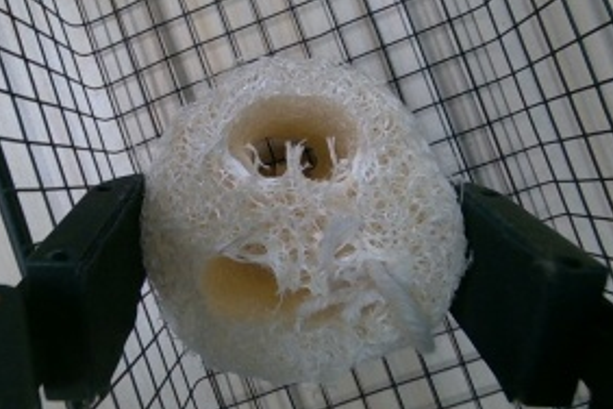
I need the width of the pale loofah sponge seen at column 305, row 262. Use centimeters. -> 5.6 cm
